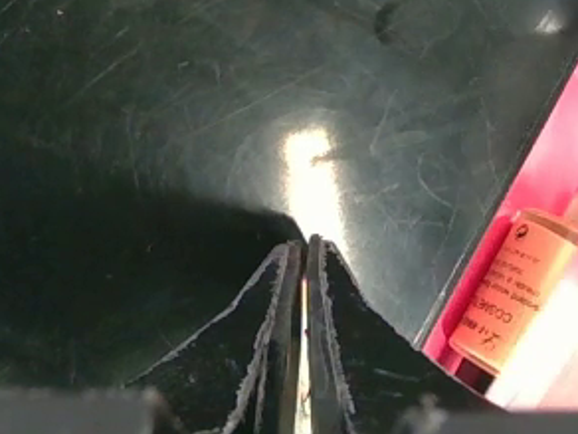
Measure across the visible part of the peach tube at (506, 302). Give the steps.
Real span ≈ 5.3 cm
Edges: (474, 361), (556, 216)
Apparent span = √((556 - 474)² + (361 - 216)²) = 167 px
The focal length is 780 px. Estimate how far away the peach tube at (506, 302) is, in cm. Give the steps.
Depth = focal length · real span / apparent span = 780 · 5.3 / 167 = 24.8 cm
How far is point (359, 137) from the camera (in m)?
0.16
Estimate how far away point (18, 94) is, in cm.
13.7
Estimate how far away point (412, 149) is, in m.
0.17
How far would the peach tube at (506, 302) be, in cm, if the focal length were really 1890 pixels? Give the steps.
Depth = focal length · real span / apparent span = 1890 · 5.3 / 167 = 60.0 cm
